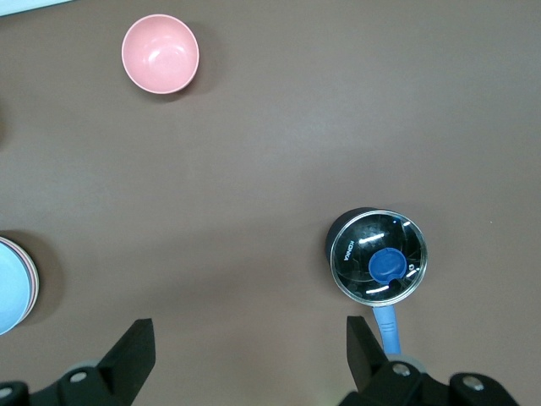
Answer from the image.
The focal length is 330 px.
1. Tell me the distance from the viewpoint to the pot located at column 379, row 256.
(a) 0.535 m
(b) 1.071 m
a
2. From this vantage point, how far off is the spot at column 510, row 82?
(a) 1.233 m
(b) 0.159 m
(c) 0.314 m
(d) 0.622 m
d
3. Distance between the pot located at column 379, row 256 and the spot at column 260, row 303 please
(a) 0.269 m
(b) 0.059 m
(c) 0.126 m
a
